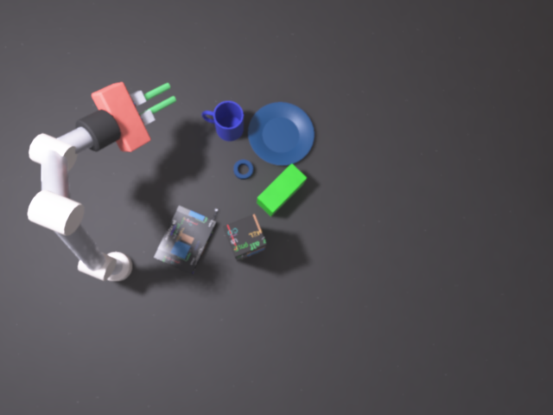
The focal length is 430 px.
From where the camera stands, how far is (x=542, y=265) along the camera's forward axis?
46.88 inches

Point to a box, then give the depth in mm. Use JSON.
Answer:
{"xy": [281, 189], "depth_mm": 1098}

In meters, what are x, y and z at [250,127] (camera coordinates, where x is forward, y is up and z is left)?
(1.185, 0.222, 0.073)

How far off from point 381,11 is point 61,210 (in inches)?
42.85

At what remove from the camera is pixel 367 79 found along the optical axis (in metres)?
1.252

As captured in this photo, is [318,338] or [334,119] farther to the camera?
[334,119]

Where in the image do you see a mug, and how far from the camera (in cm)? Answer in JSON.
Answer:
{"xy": [228, 119], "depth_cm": 119.8}

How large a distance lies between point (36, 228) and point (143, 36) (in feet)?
2.000

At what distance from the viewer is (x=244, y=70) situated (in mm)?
1231

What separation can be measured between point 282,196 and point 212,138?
0.269 metres

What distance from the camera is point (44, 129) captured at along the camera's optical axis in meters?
1.162

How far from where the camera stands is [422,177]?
121.2 cm

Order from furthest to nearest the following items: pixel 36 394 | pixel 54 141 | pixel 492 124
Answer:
pixel 492 124 > pixel 36 394 > pixel 54 141

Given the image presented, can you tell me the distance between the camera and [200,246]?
3.655 feet

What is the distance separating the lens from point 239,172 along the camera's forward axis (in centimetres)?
117.8

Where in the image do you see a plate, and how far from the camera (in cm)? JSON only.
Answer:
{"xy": [281, 133], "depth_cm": 120.1}

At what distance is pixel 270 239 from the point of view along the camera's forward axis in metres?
1.151

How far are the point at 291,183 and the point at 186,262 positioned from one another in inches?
13.41

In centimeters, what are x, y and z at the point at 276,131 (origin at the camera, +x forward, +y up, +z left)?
(120.1, 21.3, 0.1)

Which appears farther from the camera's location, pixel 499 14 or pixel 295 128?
pixel 499 14
